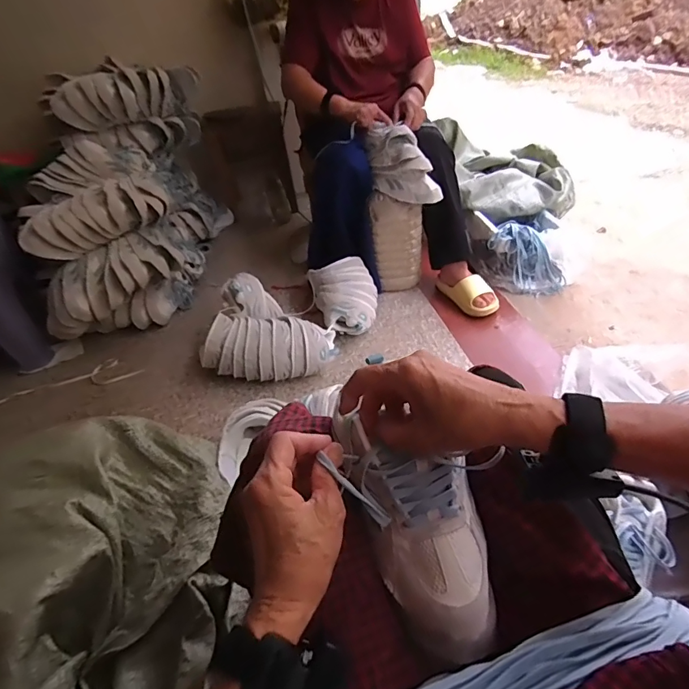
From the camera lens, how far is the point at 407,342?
119.8 cm

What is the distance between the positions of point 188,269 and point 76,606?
1.123 meters

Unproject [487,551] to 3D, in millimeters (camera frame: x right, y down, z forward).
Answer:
(129, 186, 387)

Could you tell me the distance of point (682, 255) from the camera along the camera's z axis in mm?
1482

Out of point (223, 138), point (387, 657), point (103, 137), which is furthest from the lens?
point (223, 138)

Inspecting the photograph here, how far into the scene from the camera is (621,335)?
1.185 m

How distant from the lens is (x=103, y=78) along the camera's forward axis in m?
1.347

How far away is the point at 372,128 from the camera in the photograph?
116.0 cm

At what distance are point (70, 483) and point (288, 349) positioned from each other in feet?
1.786

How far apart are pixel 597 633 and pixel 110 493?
653mm

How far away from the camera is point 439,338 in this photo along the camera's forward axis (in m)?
1.195

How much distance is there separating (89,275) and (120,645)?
1012 mm

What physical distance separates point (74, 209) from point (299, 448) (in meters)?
1.187

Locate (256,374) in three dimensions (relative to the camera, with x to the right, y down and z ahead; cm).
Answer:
(-22.6, 7.6, 110.6)

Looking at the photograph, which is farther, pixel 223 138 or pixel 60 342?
pixel 223 138

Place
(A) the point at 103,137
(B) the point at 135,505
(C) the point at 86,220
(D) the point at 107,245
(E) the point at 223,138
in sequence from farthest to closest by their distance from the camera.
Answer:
1. (E) the point at 223,138
2. (A) the point at 103,137
3. (D) the point at 107,245
4. (C) the point at 86,220
5. (B) the point at 135,505

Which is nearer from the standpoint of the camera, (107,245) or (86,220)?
(86,220)

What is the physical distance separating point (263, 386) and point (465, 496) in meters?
0.820

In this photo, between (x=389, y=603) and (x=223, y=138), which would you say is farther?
(x=223, y=138)

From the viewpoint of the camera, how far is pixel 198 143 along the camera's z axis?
1723mm

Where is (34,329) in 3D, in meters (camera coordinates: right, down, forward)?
(-0.938, -0.045, 1.305)

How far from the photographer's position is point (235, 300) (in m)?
1.157

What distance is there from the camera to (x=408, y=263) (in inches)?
51.88
